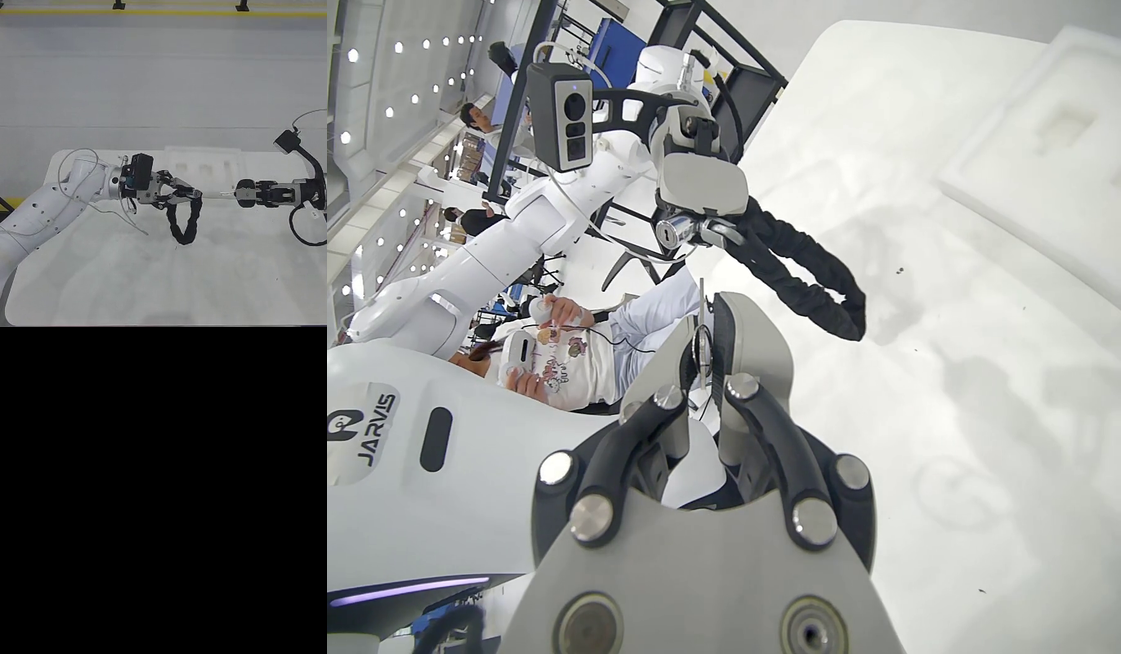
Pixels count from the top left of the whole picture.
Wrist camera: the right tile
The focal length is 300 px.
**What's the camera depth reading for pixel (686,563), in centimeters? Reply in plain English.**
Looking through the camera, pixel (686,563) is about 5.3 centimetres away.

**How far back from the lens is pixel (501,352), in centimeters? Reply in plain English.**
The picture puts pixel (501,352) at a depth of 86.0 centimetres.

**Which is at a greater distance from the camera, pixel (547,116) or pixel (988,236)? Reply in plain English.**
Ranking pixel (547,116) and pixel (988,236) by depth, the farther comes out as pixel (988,236).

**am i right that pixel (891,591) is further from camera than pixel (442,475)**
Yes.

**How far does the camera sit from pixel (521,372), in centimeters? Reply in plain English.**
Judging by eye, pixel (521,372) is 81.5 centimetres from the camera.

